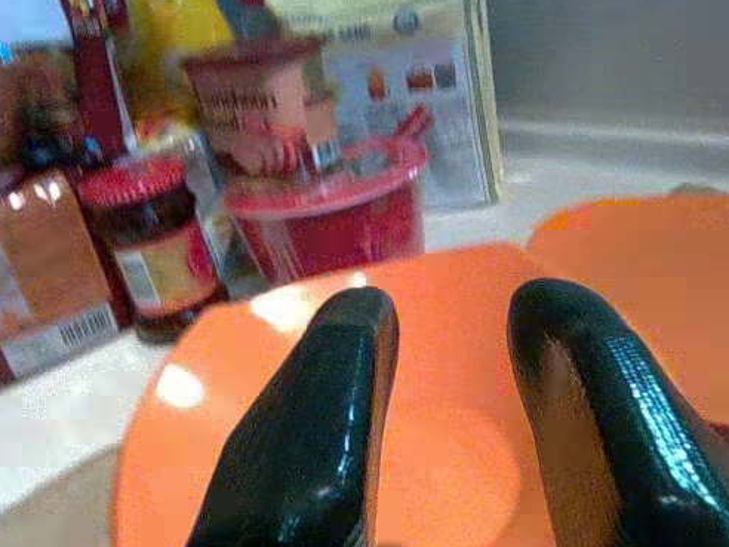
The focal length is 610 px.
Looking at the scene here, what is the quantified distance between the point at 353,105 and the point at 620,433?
413 millimetres

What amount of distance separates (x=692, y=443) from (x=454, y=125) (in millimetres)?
407

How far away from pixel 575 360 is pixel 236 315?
22.3 cm

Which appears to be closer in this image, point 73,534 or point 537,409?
point 537,409

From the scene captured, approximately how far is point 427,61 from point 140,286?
0.244 metres

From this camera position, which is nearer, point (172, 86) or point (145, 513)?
point (145, 513)

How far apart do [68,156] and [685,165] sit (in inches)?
17.03

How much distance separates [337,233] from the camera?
33.1 cm

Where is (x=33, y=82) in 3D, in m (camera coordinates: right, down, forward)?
(-0.182, -0.105, 0.337)

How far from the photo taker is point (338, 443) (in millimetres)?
61

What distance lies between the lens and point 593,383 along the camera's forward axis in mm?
67

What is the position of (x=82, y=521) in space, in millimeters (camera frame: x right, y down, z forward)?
(-119, 104, 263)

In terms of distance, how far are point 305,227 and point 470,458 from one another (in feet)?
0.495

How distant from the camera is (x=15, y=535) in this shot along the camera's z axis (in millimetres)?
263

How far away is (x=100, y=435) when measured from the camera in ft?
1.041

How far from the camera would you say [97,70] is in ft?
1.172

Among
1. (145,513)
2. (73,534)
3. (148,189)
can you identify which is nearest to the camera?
(145,513)

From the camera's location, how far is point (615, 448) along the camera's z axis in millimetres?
59

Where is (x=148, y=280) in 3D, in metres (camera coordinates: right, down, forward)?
(-0.127, 0.004, 0.363)

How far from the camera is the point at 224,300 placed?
0.395 m

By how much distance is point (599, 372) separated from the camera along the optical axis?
67 millimetres

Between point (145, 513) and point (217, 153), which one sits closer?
point (145, 513)

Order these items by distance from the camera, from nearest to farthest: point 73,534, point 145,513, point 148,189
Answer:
point 145,513
point 73,534
point 148,189
